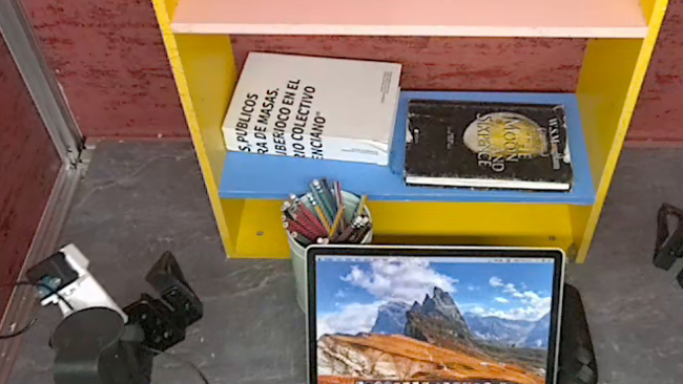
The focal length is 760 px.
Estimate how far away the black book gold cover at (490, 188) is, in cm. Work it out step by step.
Edges: (408, 189), (572, 188)
True size ≈ 20.9 cm
Apparent size = sqrt((572 - 408)^2 + (189 - 188)^2) = 164 px
Distance from the camera = focal length * true size / apparent size = 760 * 20.9 / 164 = 96.9 cm
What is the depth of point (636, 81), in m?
0.827
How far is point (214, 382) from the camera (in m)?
0.968
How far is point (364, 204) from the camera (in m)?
0.951
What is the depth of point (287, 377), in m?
0.973
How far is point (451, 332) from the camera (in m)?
0.912
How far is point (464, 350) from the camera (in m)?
0.922
